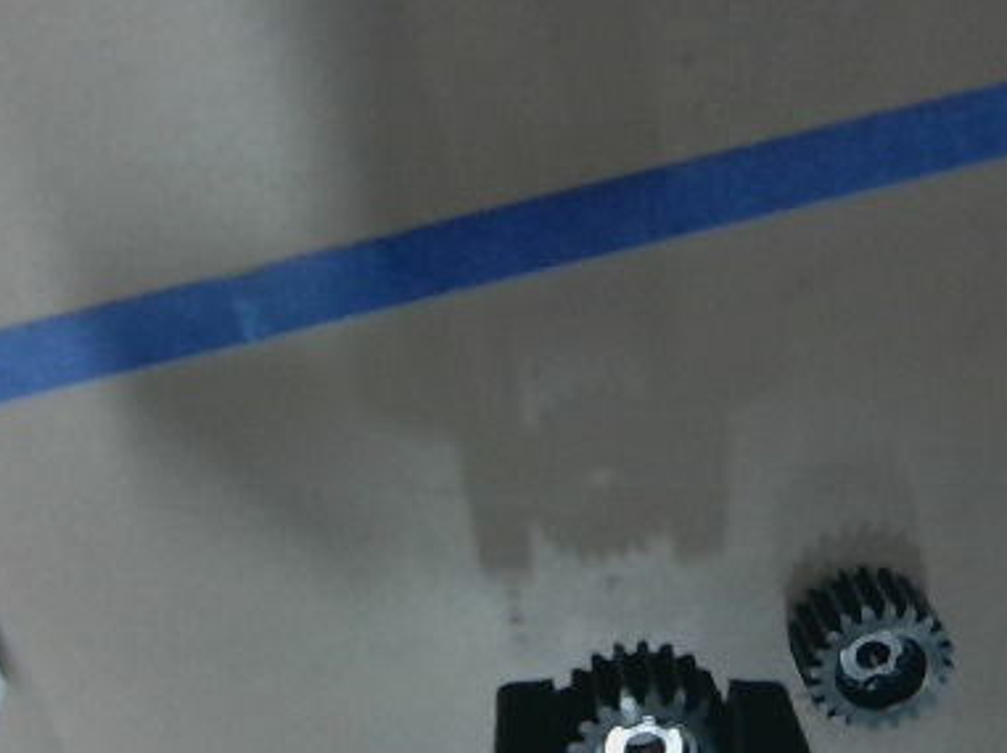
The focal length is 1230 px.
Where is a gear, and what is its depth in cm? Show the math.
Pixel: (870, 645)
Opposite edges: (836, 577), (905, 717)
Size in pixels = √((905 − 836)² + (717 − 577)²) = 156 px
Actual size ≈ 2.2 cm
Distance = focal length × actual size ÷ size in pixels = 1230 × 2.2 ÷ 156 = 17.3 cm
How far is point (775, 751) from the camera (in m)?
0.138
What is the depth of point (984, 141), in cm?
16.2
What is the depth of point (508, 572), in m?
0.178
